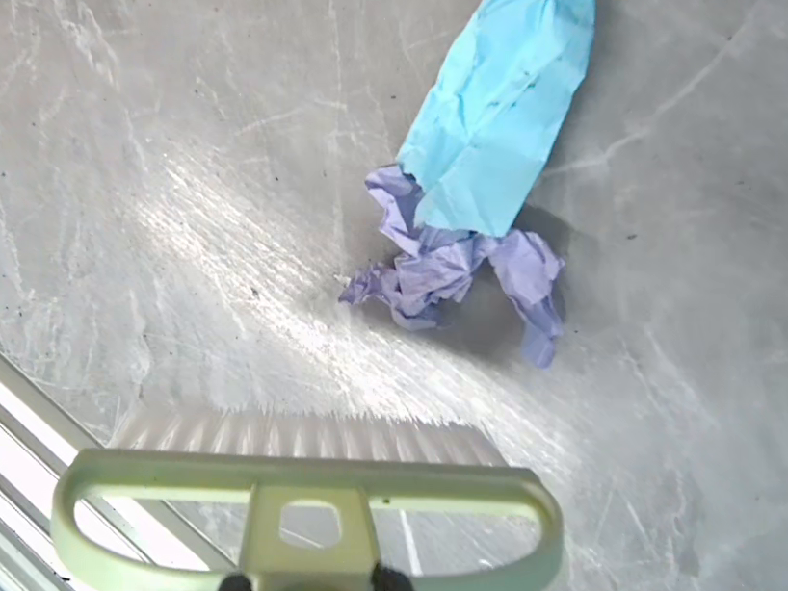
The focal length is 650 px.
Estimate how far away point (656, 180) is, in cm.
19.0
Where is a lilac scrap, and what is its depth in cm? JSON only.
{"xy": [441, 257], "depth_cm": 19.7}
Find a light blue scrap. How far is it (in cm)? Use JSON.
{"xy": [480, 141], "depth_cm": 19.0}
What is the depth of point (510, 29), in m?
0.18
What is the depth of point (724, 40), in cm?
17.9
